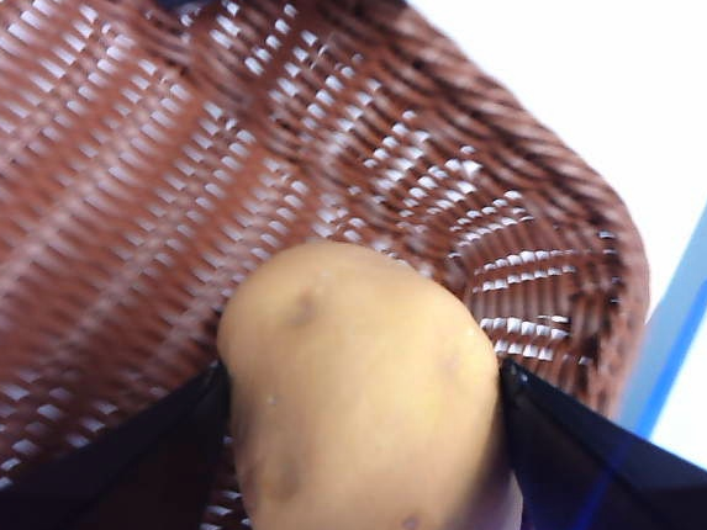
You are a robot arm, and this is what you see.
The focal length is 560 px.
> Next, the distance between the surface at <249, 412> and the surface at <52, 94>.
about 13.6 cm
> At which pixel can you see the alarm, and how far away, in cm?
alarm not found
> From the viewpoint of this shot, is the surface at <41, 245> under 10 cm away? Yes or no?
no
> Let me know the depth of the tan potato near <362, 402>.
about 10.9 cm
